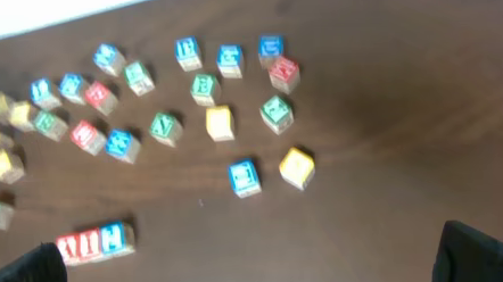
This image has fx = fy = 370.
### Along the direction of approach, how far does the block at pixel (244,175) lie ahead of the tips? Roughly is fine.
31 cm.

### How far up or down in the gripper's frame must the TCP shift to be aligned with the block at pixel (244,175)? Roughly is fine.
Down by 16 cm.

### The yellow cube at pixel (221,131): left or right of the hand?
Left.

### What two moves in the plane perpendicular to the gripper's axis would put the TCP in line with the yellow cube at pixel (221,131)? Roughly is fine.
Left by 2 cm / down by 13 cm.

